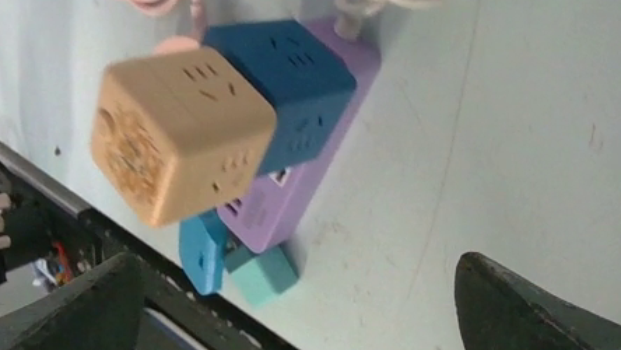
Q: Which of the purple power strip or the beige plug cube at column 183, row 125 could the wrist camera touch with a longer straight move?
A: the purple power strip
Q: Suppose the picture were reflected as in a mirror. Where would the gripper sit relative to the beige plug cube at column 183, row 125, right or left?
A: left
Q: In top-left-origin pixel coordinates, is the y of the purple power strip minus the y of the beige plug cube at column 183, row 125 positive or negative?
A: positive
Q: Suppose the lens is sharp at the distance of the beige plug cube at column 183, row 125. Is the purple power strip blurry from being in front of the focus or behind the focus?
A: behind the focus
